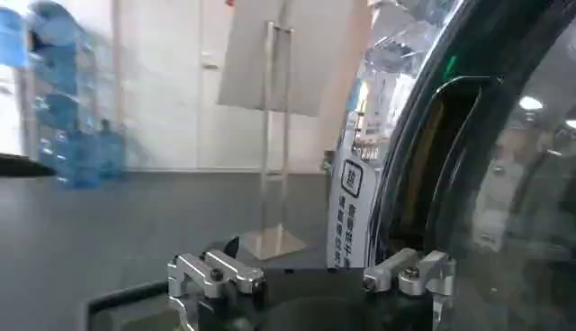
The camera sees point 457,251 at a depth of 205 millimetres.
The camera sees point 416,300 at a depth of 133 millimetres.
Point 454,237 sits 207 millimetres from the camera.
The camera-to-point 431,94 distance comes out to 195 millimetres.
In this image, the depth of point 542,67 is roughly 192 millimetres.
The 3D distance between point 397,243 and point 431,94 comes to 101 millimetres.
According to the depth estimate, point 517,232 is 197 millimetres from the camera.
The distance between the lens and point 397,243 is 200 millimetres.
